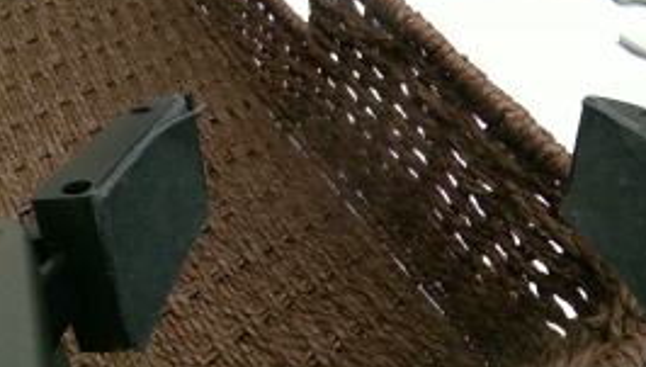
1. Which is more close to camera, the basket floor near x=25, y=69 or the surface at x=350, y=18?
the surface at x=350, y=18
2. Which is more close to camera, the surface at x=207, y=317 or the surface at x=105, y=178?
the surface at x=105, y=178
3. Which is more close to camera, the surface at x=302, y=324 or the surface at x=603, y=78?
the surface at x=302, y=324
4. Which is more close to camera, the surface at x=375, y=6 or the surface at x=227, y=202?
the surface at x=375, y=6
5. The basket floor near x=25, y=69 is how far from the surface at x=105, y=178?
0.252 metres
